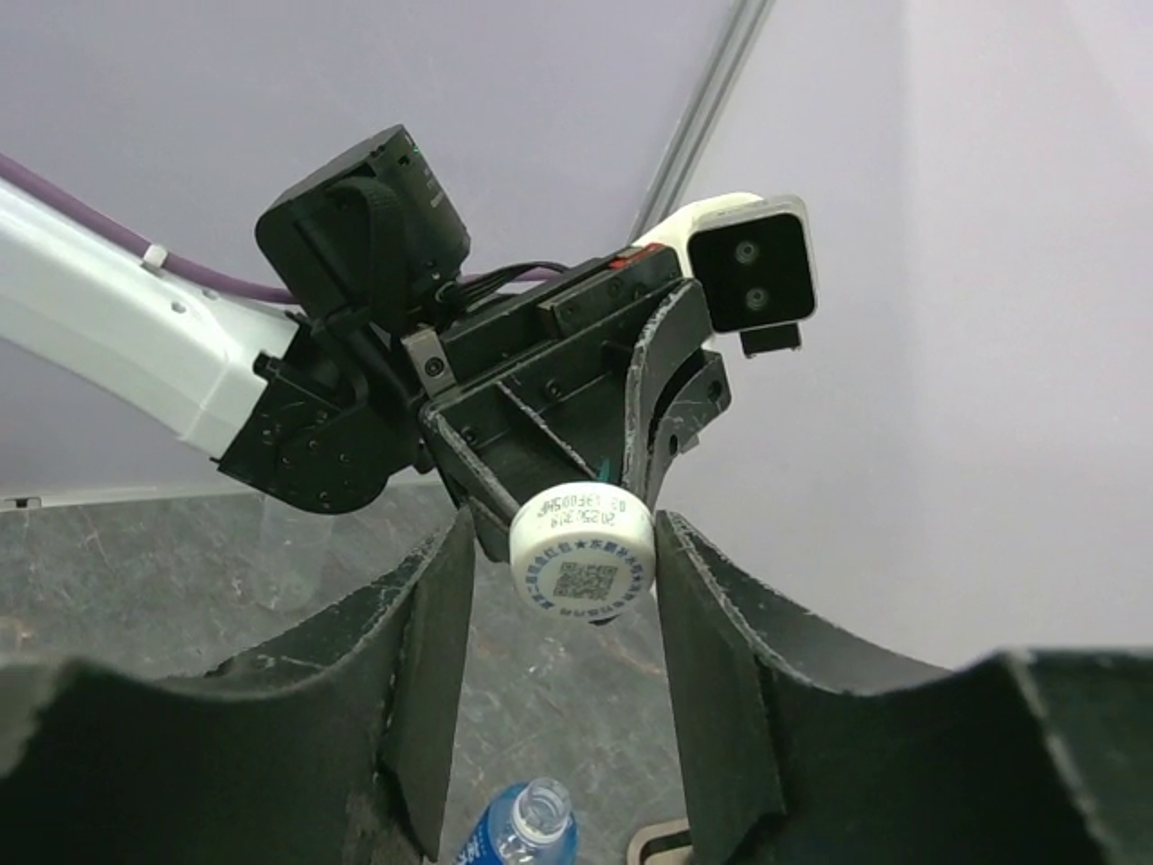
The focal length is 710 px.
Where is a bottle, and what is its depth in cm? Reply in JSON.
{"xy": [526, 824], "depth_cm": 39.2}
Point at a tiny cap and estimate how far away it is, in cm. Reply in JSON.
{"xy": [582, 548], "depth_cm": 13.3}
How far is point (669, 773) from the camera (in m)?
0.688
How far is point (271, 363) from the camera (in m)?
0.285
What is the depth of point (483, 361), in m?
0.220
